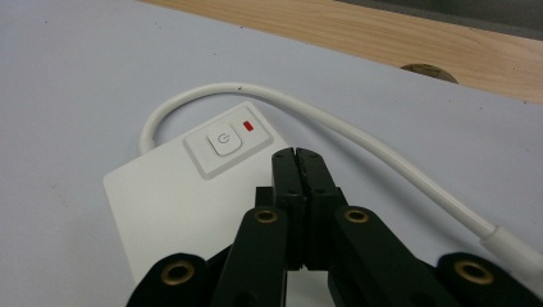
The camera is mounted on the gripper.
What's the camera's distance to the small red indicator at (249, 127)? That's 139mm.
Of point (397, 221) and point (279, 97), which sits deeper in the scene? That would be point (279, 97).
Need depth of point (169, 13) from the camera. I'd estimate 250mm.
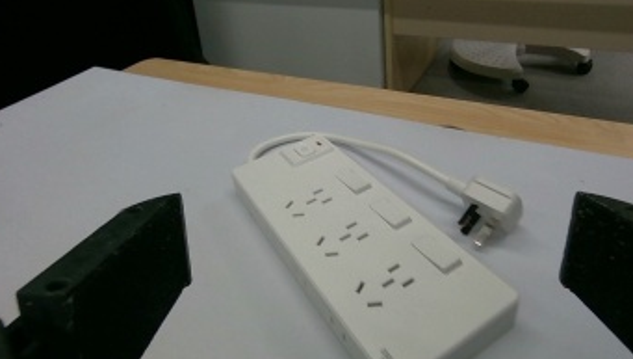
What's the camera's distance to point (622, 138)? That's 368mm.
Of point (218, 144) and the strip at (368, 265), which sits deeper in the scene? That would be point (218, 144).
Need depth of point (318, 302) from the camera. I'd estimate 235mm.
